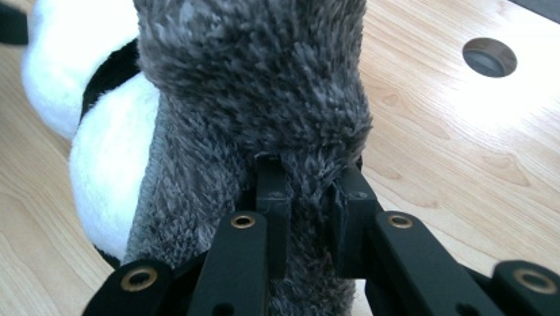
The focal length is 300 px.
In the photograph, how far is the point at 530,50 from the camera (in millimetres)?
284

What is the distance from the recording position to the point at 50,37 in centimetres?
15.7

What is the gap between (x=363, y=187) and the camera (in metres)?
0.078

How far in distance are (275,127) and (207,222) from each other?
0.036m

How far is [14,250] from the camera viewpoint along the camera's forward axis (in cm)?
21.4

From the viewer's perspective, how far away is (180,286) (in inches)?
2.39

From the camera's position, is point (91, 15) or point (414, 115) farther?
point (414, 115)

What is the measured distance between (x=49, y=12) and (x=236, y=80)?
0.159m

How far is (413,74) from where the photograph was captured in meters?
0.274

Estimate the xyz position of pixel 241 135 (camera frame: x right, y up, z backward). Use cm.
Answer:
(-1.1, 0.6, -8.3)

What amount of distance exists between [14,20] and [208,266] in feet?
0.616

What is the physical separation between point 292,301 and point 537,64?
1.088ft

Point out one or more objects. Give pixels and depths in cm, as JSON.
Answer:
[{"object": "grey cloth", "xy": [264, 83], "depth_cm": 7.3}]

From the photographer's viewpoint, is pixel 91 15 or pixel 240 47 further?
pixel 91 15

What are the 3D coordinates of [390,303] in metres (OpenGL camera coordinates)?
(0.023, -0.031, -0.062)

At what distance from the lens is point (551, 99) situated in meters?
0.262

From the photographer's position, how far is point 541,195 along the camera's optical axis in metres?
0.227

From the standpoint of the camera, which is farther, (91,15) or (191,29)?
(91,15)
